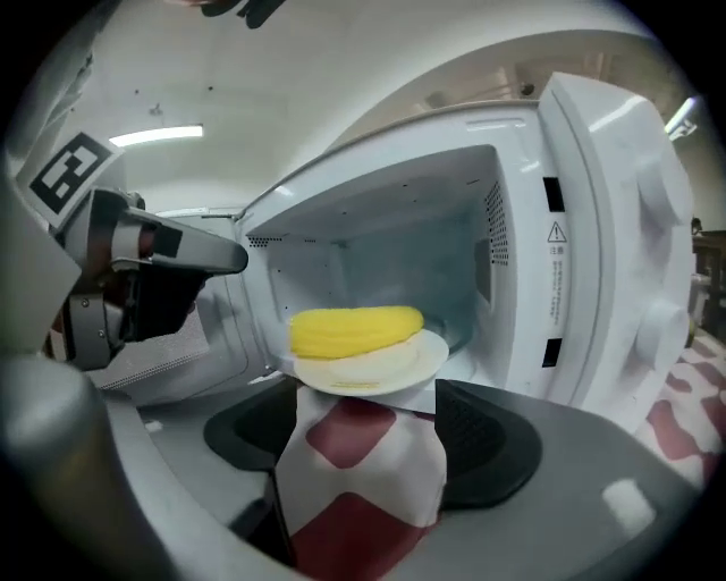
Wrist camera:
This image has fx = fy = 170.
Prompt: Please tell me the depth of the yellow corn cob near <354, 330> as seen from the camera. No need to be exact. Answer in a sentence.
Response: Its depth is about 15 cm.

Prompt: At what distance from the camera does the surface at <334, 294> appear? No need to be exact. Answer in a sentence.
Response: I'd estimate 39 cm.

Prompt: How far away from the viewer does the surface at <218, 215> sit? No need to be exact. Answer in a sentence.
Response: It's 17 cm away.

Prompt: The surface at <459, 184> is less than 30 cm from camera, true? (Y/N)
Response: Y

